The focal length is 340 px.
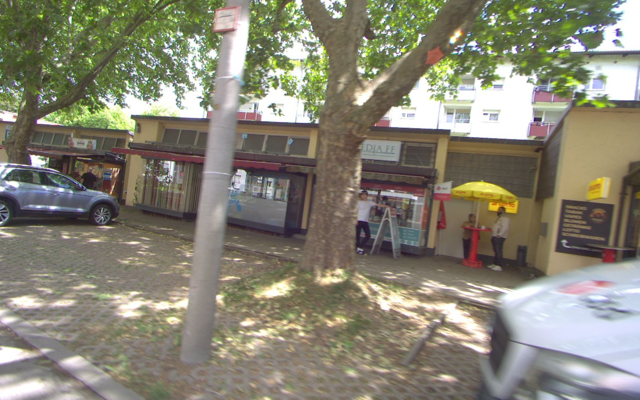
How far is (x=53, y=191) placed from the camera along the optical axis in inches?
374

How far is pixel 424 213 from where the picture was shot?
1029 cm

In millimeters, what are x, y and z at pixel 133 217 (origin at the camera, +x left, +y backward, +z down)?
(7465, -13679, 667)

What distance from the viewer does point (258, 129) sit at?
13721mm

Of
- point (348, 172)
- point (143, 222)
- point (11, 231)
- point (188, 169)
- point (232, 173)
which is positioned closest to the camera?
point (232, 173)

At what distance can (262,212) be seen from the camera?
1229 centimetres

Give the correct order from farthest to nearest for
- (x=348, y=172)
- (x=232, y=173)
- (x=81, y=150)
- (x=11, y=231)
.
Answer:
(x=81, y=150)
(x=11, y=231)
(x=348, y=172)
(x=232, y=173)

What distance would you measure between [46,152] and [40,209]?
39.2 feet

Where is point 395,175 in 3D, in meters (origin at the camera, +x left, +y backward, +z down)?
(-2.32, -10.46, -0.73)

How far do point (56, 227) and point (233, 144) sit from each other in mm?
9436

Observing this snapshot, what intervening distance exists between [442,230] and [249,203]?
694 centimetres

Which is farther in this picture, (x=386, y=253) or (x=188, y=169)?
(x=188, y=169)

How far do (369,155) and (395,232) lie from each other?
8.20 feet

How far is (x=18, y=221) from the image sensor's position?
9.89 metres

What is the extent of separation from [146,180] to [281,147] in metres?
6.37

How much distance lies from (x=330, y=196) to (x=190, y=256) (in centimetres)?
420

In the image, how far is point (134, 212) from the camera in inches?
613

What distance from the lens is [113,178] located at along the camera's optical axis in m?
18.5

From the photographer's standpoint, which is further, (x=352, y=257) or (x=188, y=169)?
(x=188, y=169)

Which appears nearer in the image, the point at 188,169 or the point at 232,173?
the point at 232,173

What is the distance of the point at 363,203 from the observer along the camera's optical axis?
10114 millimetres

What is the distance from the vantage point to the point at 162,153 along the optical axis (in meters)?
12.6

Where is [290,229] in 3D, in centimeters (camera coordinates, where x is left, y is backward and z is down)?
(102, -1206, 101)
